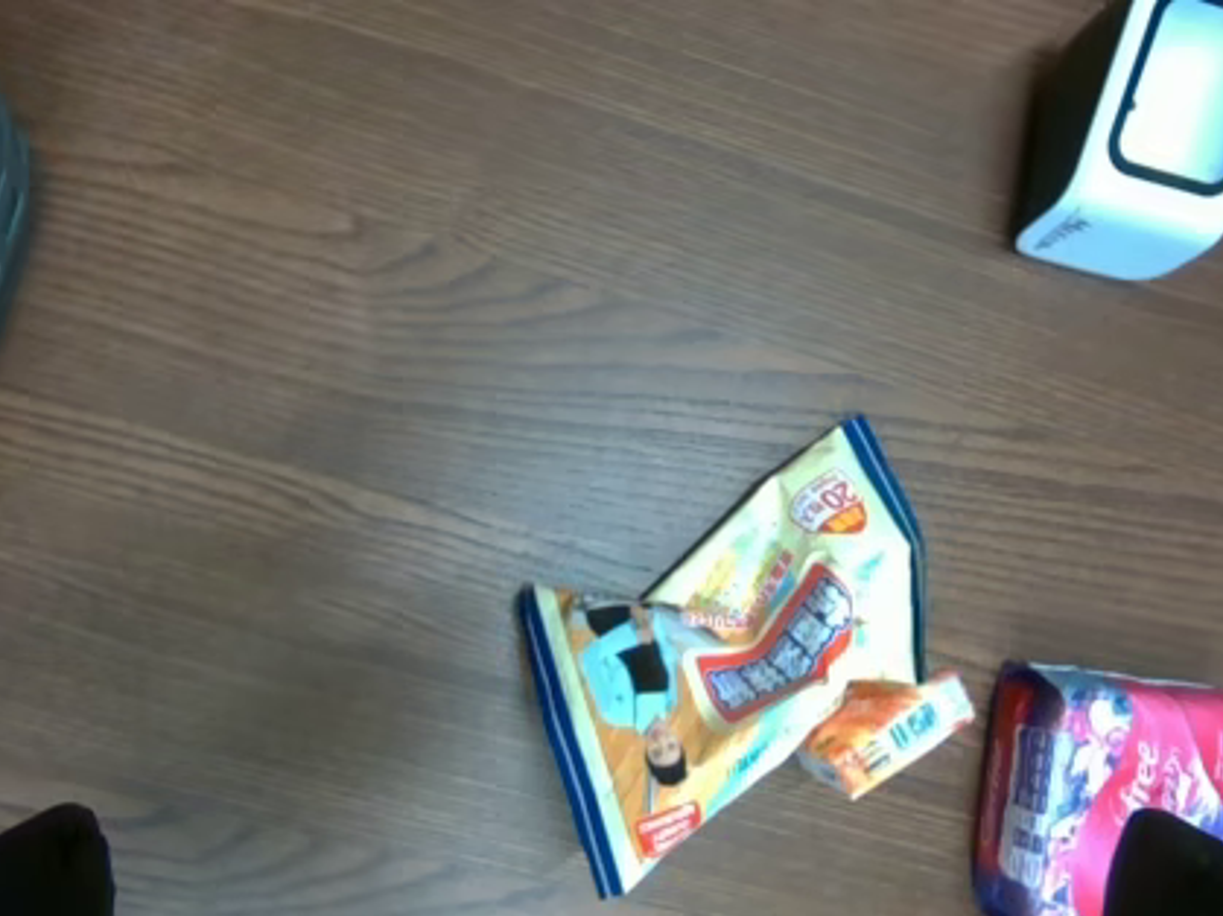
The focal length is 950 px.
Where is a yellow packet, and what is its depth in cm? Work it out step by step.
Pixel: (696, 675)
Edge pixels: (555, 752), (924, 556)
Size in pixels = sqrt((924 - 555)^2 + (752 - 556)^2) = 418 px
Real size: about 19.8 cm
Distance from the camera = focal length * real size / size in pixels = 950 * 19.8 / 418 = 45.0 cm
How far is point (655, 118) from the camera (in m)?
0.476
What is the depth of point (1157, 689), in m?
0.460
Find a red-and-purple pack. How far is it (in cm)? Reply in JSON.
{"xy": [1110, 745], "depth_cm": 44.0}
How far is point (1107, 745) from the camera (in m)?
0.440
